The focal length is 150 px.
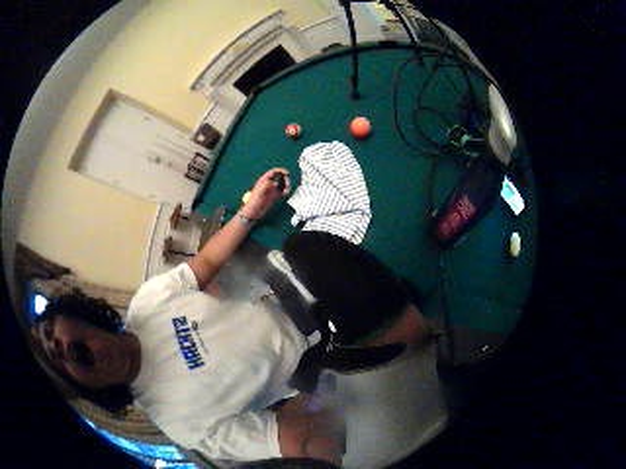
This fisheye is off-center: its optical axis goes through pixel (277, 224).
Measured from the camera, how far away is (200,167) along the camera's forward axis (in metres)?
2.554

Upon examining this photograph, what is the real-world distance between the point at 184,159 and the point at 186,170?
24.1 cm

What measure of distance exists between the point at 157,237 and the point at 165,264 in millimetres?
484

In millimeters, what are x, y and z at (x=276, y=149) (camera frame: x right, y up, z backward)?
(-1, 327, -616)

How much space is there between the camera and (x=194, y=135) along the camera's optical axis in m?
2.307

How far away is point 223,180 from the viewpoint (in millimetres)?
883

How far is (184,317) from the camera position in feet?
1.023

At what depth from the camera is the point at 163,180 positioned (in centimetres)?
230.1

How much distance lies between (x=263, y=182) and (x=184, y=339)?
0.457m

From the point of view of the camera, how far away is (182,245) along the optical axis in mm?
2433

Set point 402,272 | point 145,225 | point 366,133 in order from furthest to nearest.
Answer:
point 145,225 → point 366,133 → point 402,272

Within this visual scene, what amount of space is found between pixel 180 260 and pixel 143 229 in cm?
84.0

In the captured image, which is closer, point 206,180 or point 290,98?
point 290,98

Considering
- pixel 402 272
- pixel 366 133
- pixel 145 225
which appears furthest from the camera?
pixel 145 225

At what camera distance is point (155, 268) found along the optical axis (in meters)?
1.974

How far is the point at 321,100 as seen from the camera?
52.9cm

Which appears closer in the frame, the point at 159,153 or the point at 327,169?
the point at 327,169

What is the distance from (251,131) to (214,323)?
3.313ft

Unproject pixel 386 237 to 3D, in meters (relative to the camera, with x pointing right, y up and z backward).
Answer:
(0.227, -0.027, -0.271)

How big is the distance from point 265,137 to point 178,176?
2.587 m

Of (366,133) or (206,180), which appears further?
(206,180)

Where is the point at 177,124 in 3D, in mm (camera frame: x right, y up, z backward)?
(-1846, 1859, -2116)

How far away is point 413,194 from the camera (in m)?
0.250
